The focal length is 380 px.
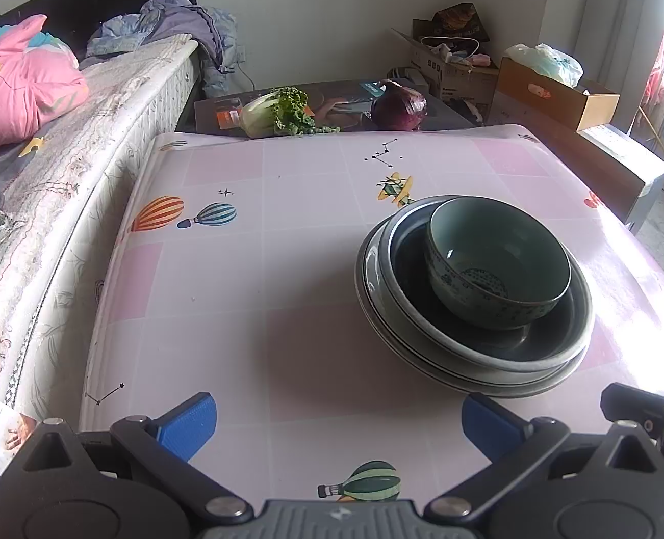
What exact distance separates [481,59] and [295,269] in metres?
1.55

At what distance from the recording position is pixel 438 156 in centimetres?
49.4

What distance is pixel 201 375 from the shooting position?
0.844 ft

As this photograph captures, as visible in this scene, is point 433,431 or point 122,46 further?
point 122,46

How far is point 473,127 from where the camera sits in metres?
0.70

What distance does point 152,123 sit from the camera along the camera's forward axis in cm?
79.8

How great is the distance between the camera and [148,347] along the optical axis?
0.895 ft

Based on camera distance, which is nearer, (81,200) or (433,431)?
(433,431)

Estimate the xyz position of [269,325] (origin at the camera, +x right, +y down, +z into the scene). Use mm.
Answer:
(-49, 43, 291)

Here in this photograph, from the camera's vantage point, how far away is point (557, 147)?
0.93 metres

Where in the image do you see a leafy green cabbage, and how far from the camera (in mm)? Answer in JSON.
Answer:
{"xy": [274, 112], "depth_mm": 576}

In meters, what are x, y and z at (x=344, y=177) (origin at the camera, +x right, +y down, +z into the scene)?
(0.015, -0.110, 0.445)

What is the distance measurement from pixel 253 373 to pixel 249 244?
0.14 meters

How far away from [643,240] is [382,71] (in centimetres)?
147.1

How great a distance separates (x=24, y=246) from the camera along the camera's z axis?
289 millimetres

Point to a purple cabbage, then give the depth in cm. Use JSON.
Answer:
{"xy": [399, 107], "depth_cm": 60.8}

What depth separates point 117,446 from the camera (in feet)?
0.25

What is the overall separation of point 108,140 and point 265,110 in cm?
26.2

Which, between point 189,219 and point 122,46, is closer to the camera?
point 189,219
